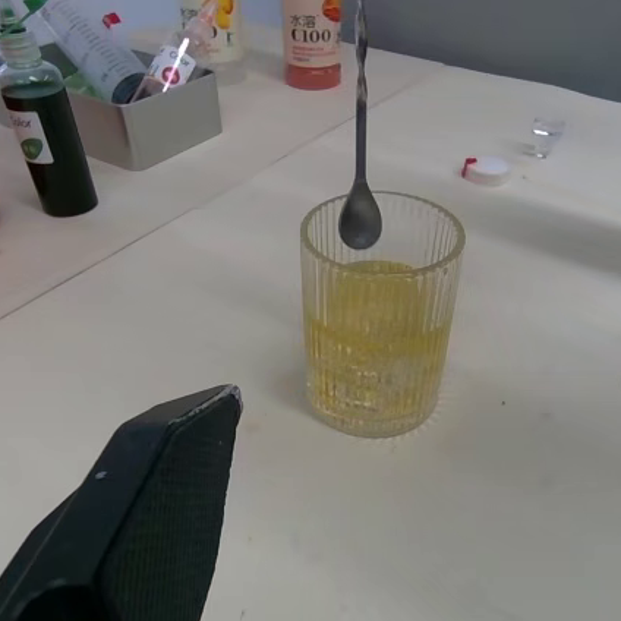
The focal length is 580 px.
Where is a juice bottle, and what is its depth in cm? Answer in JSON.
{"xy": [312, 12], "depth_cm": 58.1}
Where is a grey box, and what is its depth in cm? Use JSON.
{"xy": [134, 136], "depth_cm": 45.1}
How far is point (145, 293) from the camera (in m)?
0.355
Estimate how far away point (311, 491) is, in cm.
25.3
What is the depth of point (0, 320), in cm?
33.1
